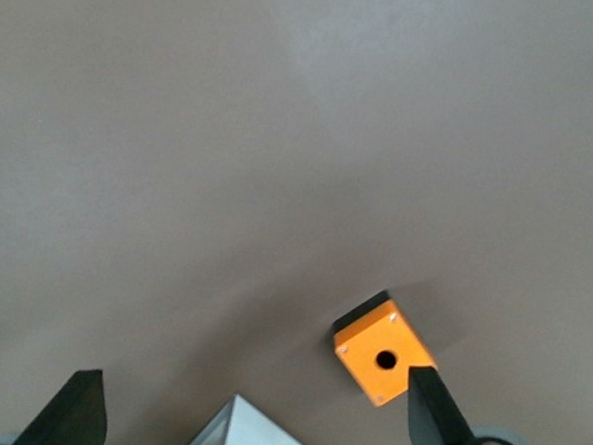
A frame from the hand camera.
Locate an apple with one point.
I can't answer that: there isn't an apple in the photo.
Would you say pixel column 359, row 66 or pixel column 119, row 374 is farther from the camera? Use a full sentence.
Comparing how far pixel column 359, row 66 and pixel column 119, row 374 are from the camera, the farther is pixel column 119, row 374.
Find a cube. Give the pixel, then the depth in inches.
column 385, row 357, 21.0 inches
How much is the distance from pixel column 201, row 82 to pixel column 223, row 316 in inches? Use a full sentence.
Between pixel column 201, row 82 and pixel column 223, row 316, the distance is 10.2 inches.
